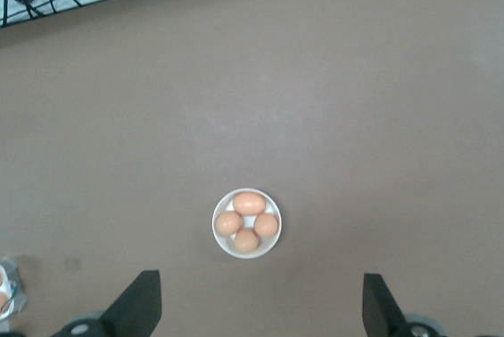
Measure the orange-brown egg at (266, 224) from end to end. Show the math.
Physical size ≈ 4.1 cm
Opposite edges: (266, 213), (266, 237)
Apparent size = 237 - 213 = 24 px
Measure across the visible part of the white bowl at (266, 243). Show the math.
Physical size ≈ 12.2 cm
Opposite edges: (247, 188), (247, 258)
Apparent size = 258 - 188 = 70 px
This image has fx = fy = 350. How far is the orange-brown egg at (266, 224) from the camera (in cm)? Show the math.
Distance from the camera = focal length · physical size / apparent size = 350 · 4.1 / 24 = 59.8 cm
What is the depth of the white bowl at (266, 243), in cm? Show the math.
Distance from the camera = focal length · physical size / apparent size = 350 · 12.2 / 70 = 61.0 cm
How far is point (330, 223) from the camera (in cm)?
64.3
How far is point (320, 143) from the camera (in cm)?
64.3
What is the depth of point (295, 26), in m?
0.642
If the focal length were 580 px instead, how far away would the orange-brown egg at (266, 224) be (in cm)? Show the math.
Distance from the camera = focal length · physical size / apparent size = 580 · 4.1 / 24 = 99.1 cm
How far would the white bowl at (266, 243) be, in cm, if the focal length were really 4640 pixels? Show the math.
Distance from the camera = focal length · physical size / apparent size = 4640 · 12.2 / 70 = 808.7 cm
